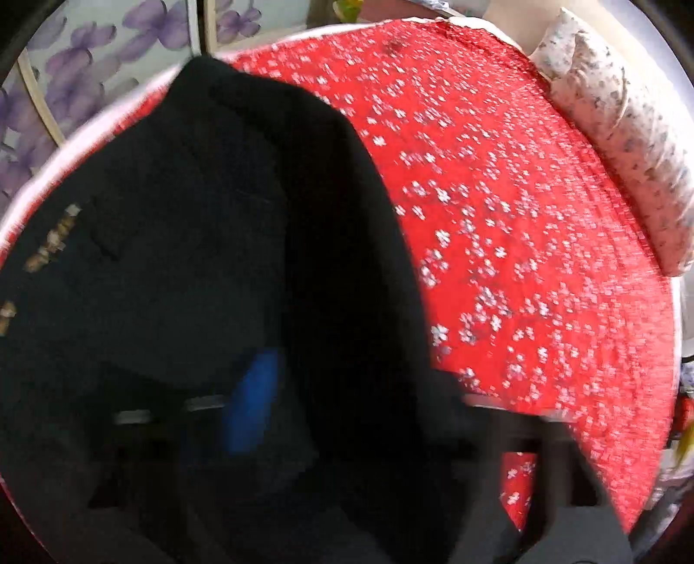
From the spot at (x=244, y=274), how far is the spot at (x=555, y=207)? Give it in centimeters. 32.3 cm.
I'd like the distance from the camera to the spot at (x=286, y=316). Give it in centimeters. 11.8 cm.
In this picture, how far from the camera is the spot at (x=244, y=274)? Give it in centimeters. 11.9 cm.
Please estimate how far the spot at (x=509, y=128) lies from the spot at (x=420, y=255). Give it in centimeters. 26.7 cm.
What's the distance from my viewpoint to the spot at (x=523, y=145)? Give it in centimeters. 25.2 cm.
